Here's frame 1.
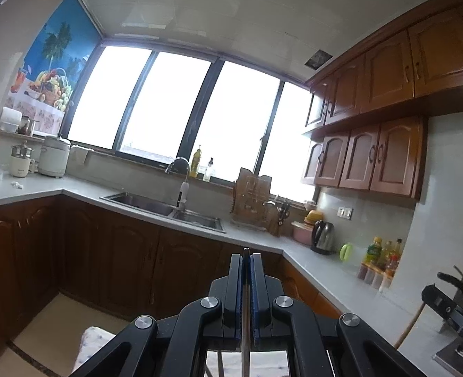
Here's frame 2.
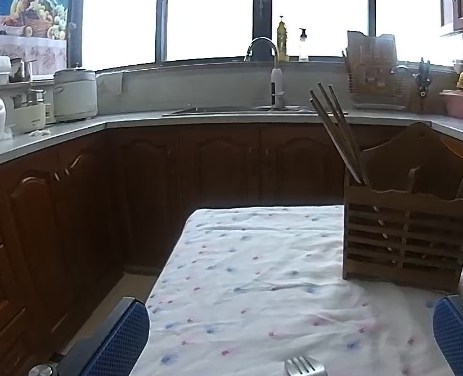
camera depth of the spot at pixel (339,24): 6 feet
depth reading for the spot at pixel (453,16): 5 feet
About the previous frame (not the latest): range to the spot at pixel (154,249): 4 feet
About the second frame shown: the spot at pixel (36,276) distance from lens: 3 feet
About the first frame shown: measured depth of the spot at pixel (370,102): 3 feet
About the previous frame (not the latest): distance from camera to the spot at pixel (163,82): 6 feet
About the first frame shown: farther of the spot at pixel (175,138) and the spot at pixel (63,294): The spot at pixel (175,138)
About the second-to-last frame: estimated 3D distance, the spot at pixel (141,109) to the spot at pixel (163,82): 1 foot
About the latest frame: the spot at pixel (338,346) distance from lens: 1 foot
